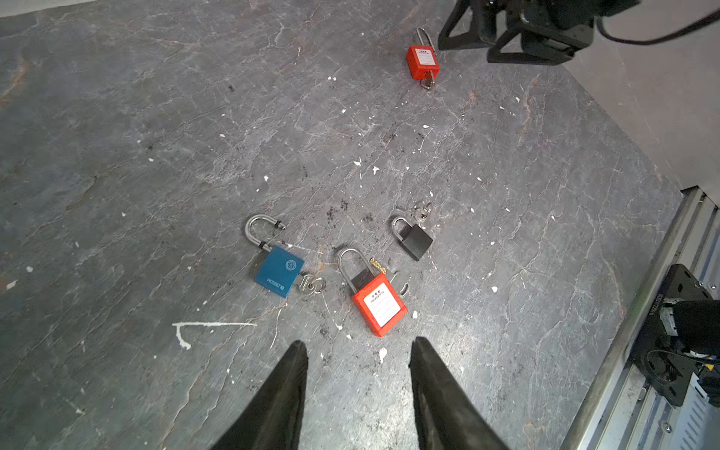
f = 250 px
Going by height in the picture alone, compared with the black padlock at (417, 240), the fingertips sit lower.
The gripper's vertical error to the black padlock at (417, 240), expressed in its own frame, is 7.1 centimeters down.
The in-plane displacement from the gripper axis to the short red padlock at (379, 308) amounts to 2.2 centimeters to the right and 10.4 centimeters down.
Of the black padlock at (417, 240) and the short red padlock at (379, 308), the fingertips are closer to the short red padlock.
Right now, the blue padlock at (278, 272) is 16.8 centimeters from the gripper tips.
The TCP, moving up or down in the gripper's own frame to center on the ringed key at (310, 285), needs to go 8.9 centimeters down.
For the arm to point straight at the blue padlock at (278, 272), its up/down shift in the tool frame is 6.9 centimeters down.
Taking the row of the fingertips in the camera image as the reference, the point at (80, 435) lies below it.
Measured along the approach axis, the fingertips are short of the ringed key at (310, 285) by 13.7 centimeters.
